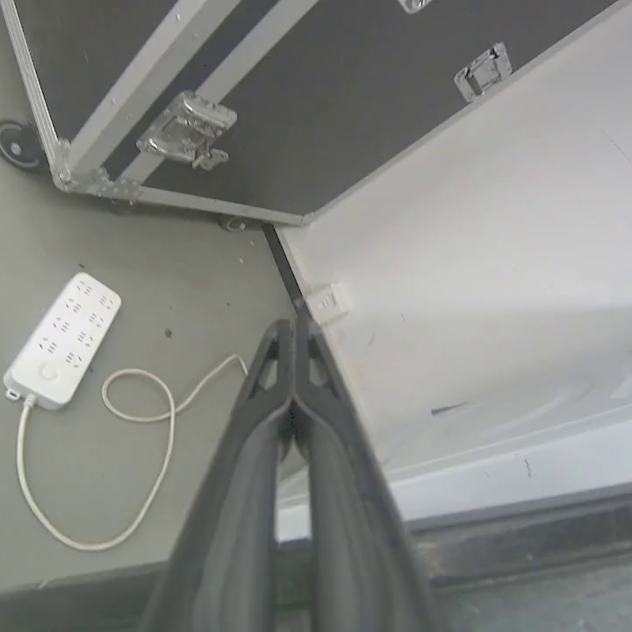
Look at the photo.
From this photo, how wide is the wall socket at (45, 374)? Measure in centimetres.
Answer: 9.7cm.
